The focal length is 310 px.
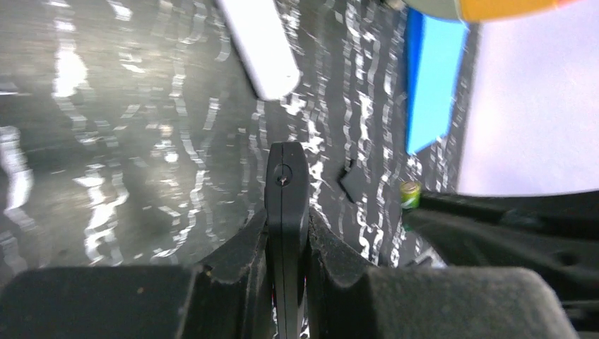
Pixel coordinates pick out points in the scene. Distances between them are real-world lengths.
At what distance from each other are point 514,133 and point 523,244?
0.648 m

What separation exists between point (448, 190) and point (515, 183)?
6.13 inches

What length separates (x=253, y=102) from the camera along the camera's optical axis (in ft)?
0.934

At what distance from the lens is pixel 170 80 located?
0.753ft

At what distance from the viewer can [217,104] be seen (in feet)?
0.853

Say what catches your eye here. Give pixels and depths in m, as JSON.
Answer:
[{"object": "slim black remote", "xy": [286, 183], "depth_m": 0.090}]

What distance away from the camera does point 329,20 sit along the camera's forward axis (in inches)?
12.97

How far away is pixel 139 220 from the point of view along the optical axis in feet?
0.769

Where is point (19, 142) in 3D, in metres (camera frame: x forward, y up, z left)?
(0.178, 0.018, 0.162)

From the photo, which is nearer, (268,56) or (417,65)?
(268,56)

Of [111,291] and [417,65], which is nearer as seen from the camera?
[111,291]

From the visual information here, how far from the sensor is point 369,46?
385 mm

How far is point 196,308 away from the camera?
3.7 cm

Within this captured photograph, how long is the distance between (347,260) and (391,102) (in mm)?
408

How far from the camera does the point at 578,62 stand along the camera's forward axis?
1.902 feet

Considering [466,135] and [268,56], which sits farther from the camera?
[466,135]

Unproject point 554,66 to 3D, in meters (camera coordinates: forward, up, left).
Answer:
(0.606, 0.213, -0.524)

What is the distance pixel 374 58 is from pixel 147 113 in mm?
295
